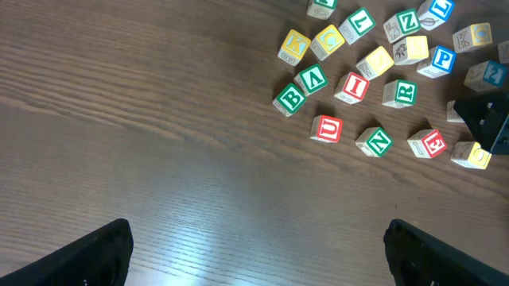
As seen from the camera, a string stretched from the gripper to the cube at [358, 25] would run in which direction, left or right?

right

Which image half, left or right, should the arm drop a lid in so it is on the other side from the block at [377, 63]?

left

